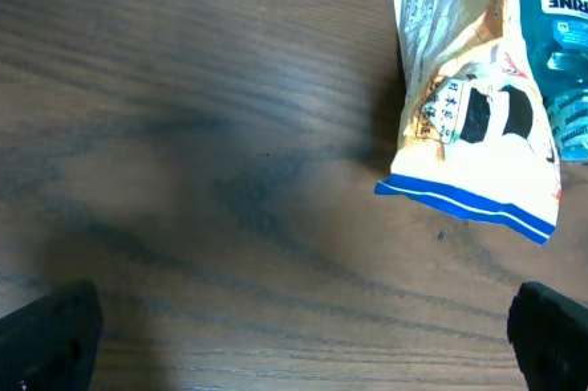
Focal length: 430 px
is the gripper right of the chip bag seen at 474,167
no
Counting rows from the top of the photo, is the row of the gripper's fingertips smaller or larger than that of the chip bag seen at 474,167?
The row number is larger for the gripper's fingertips.
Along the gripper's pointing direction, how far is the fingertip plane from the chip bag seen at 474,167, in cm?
Something like 8.5 cm.
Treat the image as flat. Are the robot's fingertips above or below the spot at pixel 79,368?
The robot's fingertips appear above the spot at pixel 79,368 in the image.
